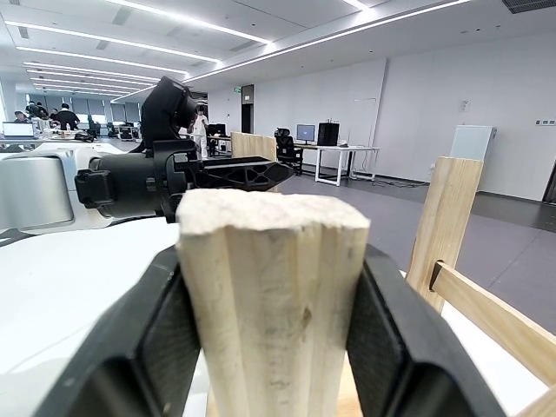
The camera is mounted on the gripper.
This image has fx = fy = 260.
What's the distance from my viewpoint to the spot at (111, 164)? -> 17.6 cm or so.
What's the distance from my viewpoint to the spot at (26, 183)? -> 16.0 cm or so.
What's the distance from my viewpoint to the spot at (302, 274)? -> 6.7 cm or so.
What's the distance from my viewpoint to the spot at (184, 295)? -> 6.7 cm or so.
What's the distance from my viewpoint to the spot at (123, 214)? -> 18.7 cm or so.
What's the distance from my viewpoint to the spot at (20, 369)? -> 26.0 cm or so.
